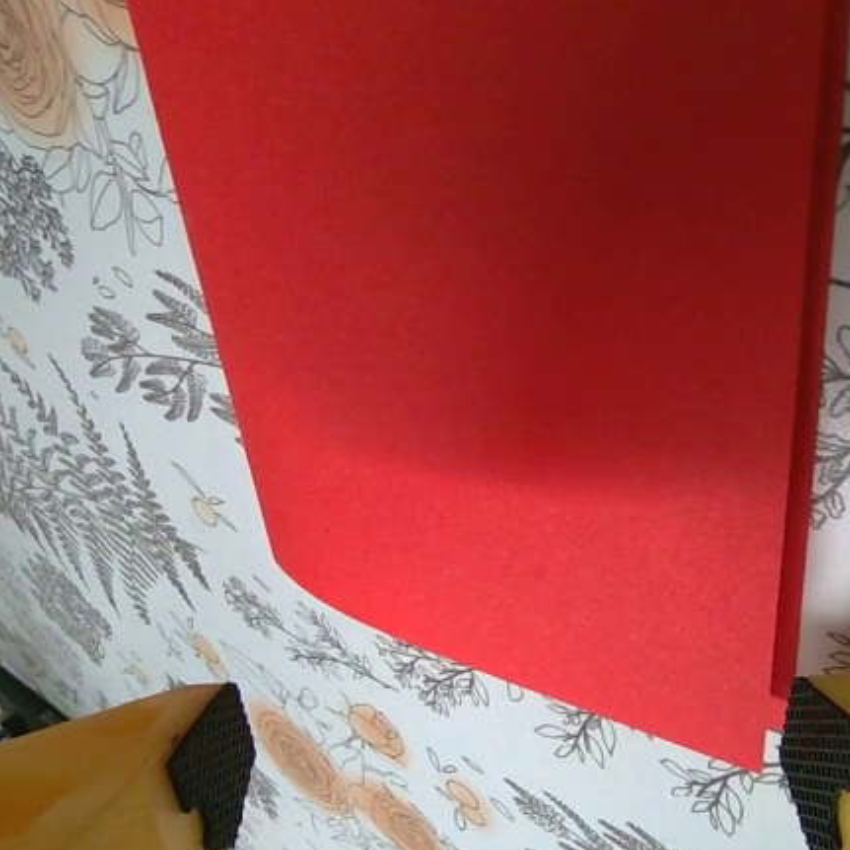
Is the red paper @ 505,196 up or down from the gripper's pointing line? Move the gripper up.
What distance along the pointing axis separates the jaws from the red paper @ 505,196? 0.023 m from the fingertips.
